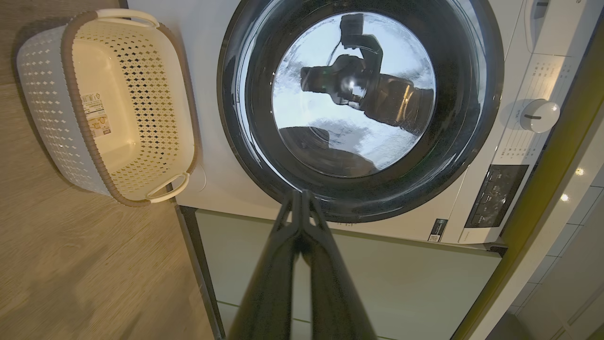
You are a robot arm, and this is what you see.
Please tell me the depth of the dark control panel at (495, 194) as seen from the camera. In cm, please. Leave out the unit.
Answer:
43.4
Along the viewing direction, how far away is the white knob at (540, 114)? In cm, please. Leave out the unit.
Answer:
35.6
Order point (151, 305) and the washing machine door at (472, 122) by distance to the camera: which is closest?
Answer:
washing machine door at (472, 122)
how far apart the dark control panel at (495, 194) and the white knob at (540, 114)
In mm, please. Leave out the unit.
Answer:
159
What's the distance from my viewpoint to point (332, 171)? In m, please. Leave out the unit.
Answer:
0.499
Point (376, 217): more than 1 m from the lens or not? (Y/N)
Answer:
N
